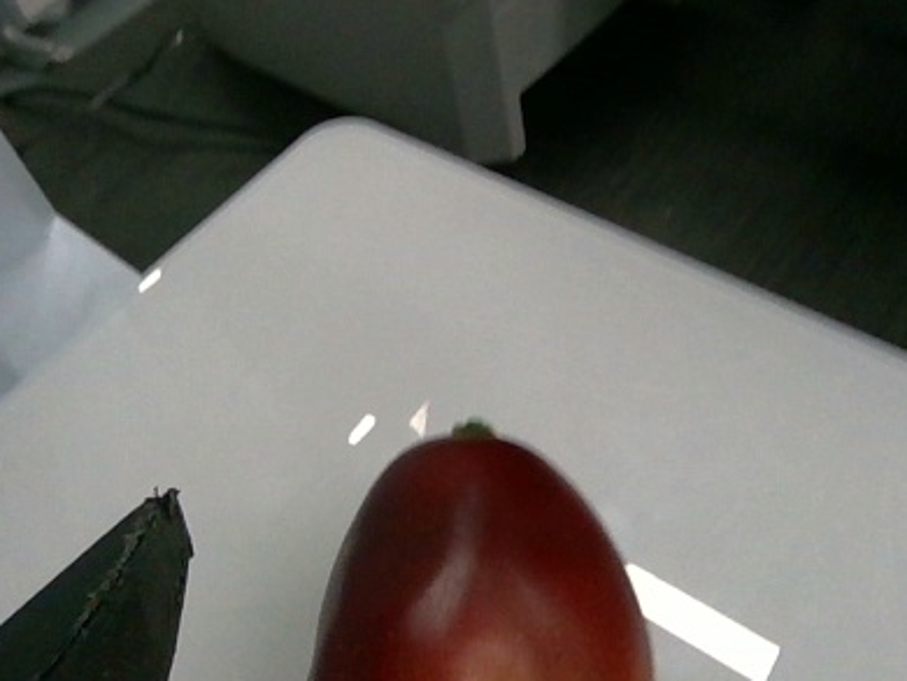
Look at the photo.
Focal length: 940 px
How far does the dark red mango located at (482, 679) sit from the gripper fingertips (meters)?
Close to 0.066 m.
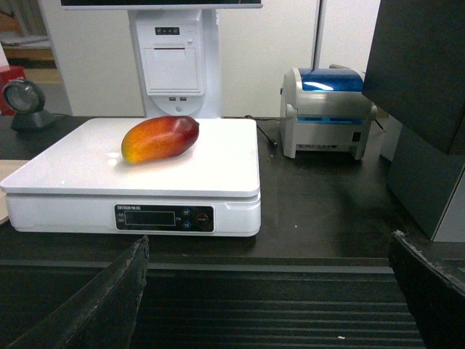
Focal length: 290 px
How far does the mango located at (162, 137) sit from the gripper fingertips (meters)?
Close to 0.347 m.
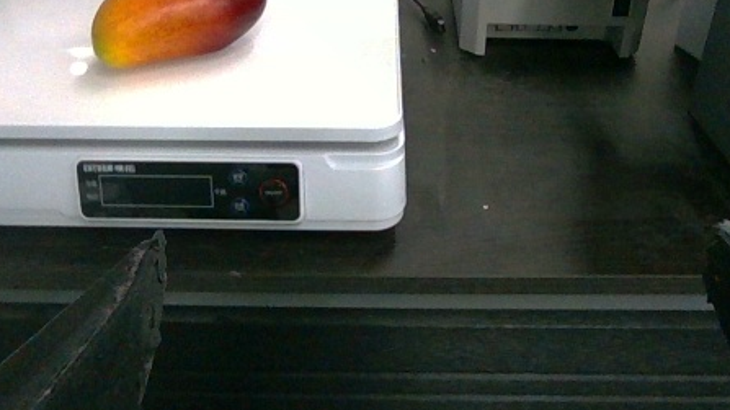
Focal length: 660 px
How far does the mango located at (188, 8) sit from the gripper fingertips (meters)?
Close to 0.351 m.
